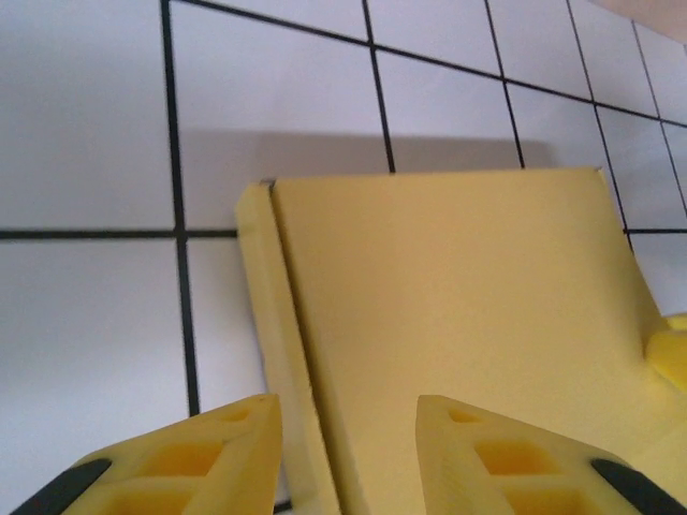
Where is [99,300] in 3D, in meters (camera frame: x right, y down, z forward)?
(-0.078, 0.013, 0.136)

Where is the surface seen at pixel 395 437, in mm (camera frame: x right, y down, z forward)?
(17, 57, 136)

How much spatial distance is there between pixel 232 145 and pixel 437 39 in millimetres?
149

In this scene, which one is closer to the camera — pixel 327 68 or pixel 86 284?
pixel 86 284

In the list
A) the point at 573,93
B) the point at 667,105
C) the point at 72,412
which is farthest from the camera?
the point at 667,105

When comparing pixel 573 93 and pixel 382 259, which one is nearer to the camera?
pixel 382 259

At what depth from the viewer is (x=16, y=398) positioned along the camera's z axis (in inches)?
4.78

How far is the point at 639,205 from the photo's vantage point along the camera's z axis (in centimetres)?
31.6

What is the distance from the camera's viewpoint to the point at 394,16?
231mm

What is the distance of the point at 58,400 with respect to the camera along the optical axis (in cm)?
12.6

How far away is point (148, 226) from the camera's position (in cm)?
14.8

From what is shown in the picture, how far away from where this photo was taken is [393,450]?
0.135m

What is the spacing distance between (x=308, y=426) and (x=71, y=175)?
4.44 inches

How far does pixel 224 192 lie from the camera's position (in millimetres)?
164

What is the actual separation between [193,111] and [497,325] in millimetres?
147

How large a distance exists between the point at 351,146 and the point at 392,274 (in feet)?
0.245

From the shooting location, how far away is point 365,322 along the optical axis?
14.3cm
